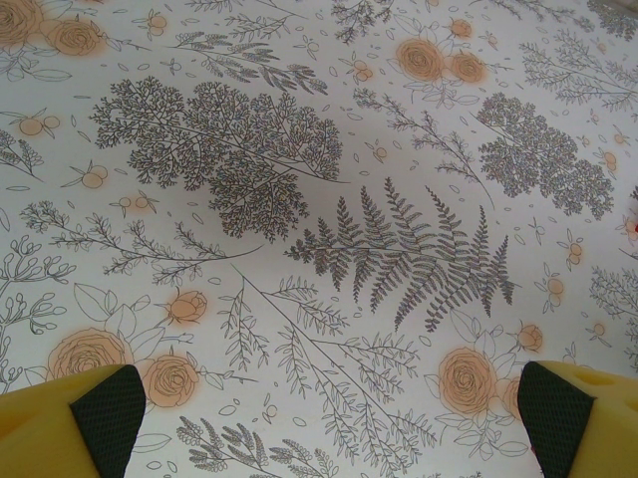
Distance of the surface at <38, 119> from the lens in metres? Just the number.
0.226
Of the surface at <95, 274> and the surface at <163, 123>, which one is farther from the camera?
surface at <163, 123>
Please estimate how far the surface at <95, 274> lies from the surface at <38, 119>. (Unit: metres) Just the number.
0.101
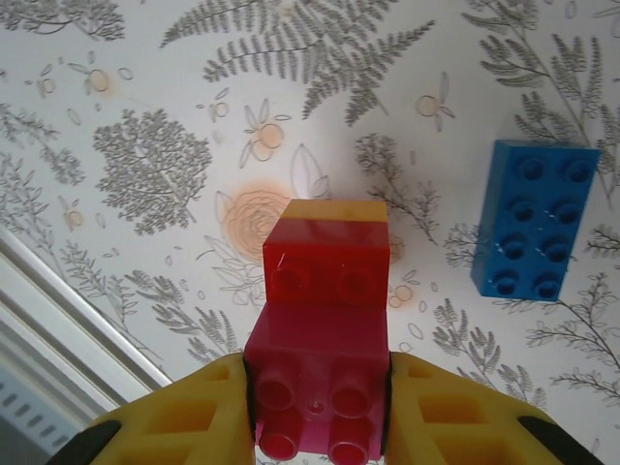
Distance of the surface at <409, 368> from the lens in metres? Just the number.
0.082
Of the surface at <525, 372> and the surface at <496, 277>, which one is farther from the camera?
surface at <525, 372>
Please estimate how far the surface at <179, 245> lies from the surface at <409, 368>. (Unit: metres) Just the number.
0.144
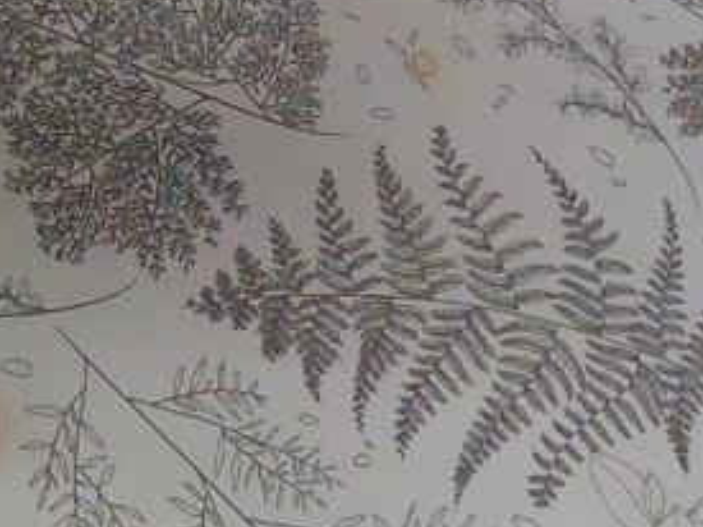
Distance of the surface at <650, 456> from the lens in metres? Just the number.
0.276
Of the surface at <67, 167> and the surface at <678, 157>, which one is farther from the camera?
surface at <678, 157>
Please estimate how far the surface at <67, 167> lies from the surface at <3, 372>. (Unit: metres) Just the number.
0.054
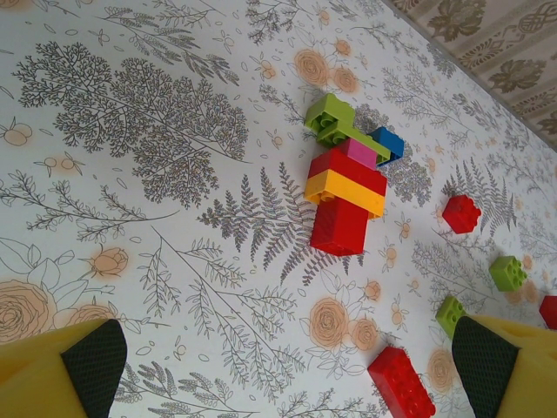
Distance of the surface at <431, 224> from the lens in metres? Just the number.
0.373
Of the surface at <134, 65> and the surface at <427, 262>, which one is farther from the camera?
surface at <427, 262>
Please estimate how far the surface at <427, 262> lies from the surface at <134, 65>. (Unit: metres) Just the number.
0.327
